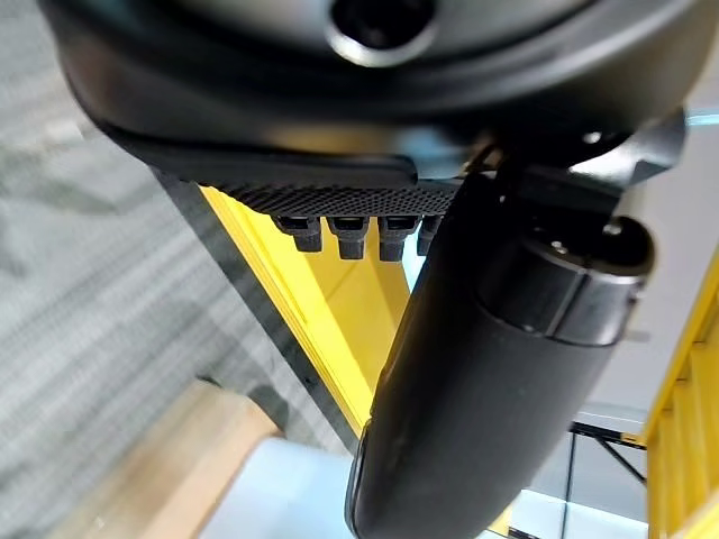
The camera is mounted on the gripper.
Q1. the depth at the spot at <149, 338>?
a. 4 inches
b. 26 inches
c. 7 inches
d. 14 inches
A1. b

Q2. whether the spot at <440, 490> is farther from the viewer than the spot at <145, 445>
a. No
b. Yes
A2. a

Q3. At what distance from the camera does the spot at <137, 227> appear?
a. 25 inches
b. 106 inches
c. 51 inches
d. 220 inches
A3. a

Q4. Tell me the distance between the spot at <513, 290> and the spot at <145, 445>.
a. 30 inches
b. 20 inches
A4. a

Q5. I want to know how far the spot at <381, 515> is from the camera.
a. 29 inches
b. 3 inches
c. 7 inches
d. 14 inches
A5. b

Q6. distance the spot at <149, 338> and the spot at <440, 490>
a. 29 inches
b. 14 inches
c. 7 inches
d. 61 inches
A6. a

Q7. Find the depth of the spot at <513, 290>.
a. 3 inches
b. 2 inches
A7. b

Q8. What's the camera's distance to the spot at <187, 393>?
a. 14 inches
b. 27 inches
A8. b

